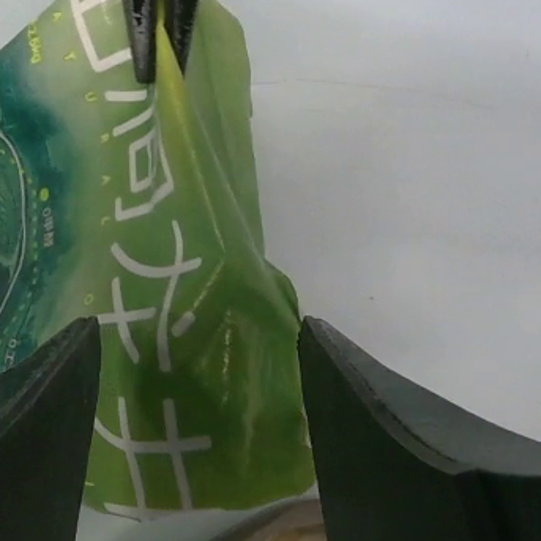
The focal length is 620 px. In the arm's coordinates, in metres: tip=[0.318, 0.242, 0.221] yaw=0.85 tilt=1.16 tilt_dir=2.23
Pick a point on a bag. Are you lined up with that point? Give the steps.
Bag: pixel (95, 194)
Where the gripper would land if it went straight down: (172, 339)
Offset right in the image ~ -0.013 m
Offset up in the image ~ 0.050 m
Image right, in the arm's axes = (cos(yaw), sin(yaw)) = (cos(0.85), sin(0.85)) = (0.660, 0.751)
Image up, in the arm's axes = (-sin(yaw), cos(yaw)) = (-0.751, 0.660)
Move = offset right * image right + offset up * image up = -0.013 * (0.660, 0.751) + 0.050 * (-0.751, 0.660) = (-0.046, 0.023) m
Goal = tip + move = (0.318, 0.242) + (-0.046, 0.023) = (0.272, 0.265) m
Length of the move = sqrt((-0.046)**2 + 0.023**2) = 0.051 m
Lined up (within 0.02 m)? 0.051 >= 0.02, so no
